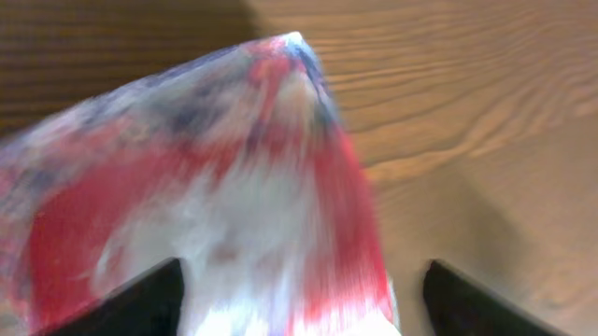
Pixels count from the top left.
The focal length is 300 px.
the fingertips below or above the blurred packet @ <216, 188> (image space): below
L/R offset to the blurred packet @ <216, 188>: 4.6 centimetres left
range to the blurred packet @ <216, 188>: 16.7 centimetres
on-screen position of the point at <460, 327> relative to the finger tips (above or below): below
